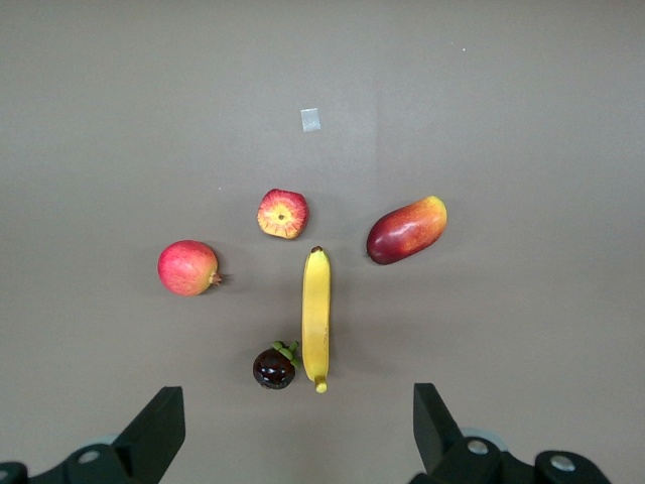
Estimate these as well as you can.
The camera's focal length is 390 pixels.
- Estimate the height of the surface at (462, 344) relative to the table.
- 0.0 centimeters
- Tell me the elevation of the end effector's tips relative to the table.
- 41.2 centimeters
